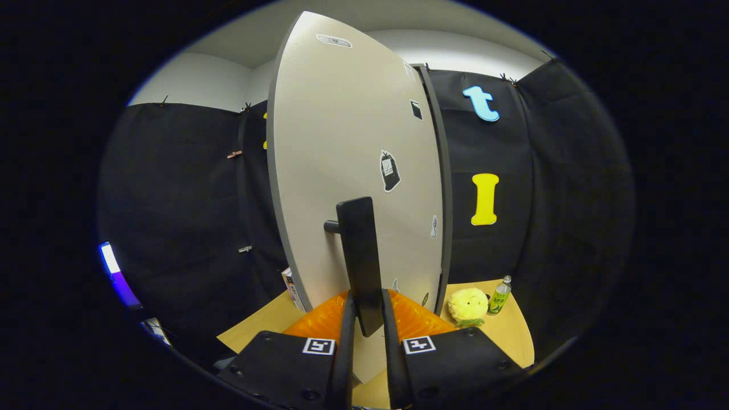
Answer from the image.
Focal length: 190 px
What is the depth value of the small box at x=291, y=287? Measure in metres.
Roughly 0.635 m.

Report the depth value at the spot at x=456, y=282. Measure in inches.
37.3 in.

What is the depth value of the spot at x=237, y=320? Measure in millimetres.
Maybe 733 mm.

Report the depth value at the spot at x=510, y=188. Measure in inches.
The camera is 30.4 in from the spot at x=510, y=188.

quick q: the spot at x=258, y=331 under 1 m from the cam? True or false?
True.

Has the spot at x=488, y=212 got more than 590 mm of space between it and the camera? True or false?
True.

